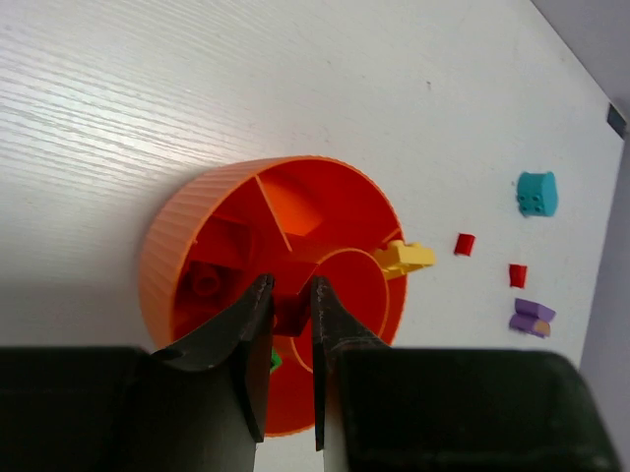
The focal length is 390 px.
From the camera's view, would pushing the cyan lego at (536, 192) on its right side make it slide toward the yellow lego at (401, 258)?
yes
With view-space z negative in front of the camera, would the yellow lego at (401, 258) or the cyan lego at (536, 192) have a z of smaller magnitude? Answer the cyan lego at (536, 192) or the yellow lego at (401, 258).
the yellow lego
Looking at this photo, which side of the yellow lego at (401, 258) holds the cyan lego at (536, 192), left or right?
right
